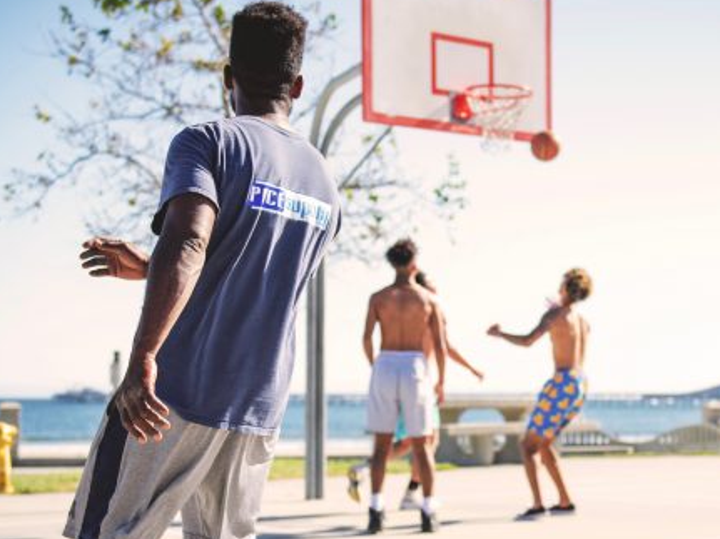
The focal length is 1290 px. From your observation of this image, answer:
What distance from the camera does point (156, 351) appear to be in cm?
322

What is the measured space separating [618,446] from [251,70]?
2238 cm

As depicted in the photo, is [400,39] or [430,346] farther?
[400,39]

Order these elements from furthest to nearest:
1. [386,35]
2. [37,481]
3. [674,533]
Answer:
[37,481] → [386,35] → [674,533]

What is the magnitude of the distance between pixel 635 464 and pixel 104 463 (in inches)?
638

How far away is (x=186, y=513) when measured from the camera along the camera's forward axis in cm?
359

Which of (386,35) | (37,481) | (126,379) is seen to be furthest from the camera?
(37,481)

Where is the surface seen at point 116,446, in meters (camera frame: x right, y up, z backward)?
(-0.62, -0.46, -3.38)

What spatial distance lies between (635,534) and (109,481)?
20.6ft

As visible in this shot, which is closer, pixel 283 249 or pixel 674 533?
pixel 283 249

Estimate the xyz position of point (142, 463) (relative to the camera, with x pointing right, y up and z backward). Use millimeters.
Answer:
(-553, -496, -3354)

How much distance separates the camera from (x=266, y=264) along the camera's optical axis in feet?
11.4

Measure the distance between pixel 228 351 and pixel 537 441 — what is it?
7.24 metres

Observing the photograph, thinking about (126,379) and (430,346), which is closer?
(126,379)

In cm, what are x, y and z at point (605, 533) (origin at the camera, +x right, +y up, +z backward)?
(174, -188, -907)

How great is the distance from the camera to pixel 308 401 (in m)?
13.0

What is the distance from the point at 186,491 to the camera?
134 inches

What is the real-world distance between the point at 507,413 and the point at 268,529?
12.8 m

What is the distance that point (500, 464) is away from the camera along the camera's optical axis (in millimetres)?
20223

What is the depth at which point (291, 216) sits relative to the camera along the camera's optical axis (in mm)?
3563

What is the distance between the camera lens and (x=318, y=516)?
10799 mm

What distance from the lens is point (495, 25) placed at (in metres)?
13.6

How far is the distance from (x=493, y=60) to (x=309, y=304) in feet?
10.6
